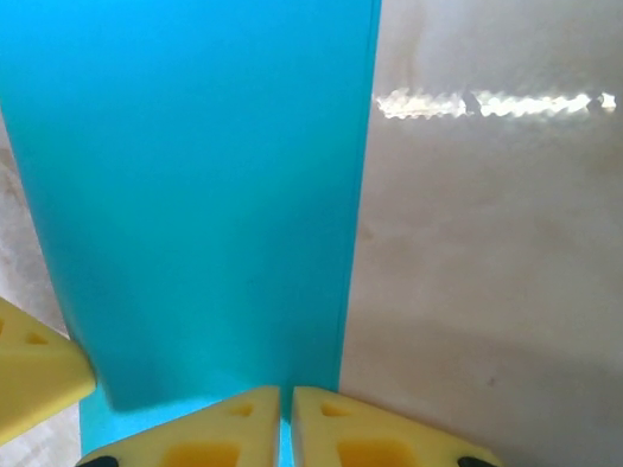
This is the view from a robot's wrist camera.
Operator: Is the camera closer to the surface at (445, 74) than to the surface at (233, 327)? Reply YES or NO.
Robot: YES
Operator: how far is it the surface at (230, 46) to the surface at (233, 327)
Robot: 2.2 in
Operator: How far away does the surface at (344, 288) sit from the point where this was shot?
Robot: 3.1 in
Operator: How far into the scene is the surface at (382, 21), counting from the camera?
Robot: 2.5 in
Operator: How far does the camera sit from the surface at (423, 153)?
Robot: 2.5 in
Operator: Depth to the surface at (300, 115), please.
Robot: 2.9 in
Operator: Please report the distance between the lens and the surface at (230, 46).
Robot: 3.1 in
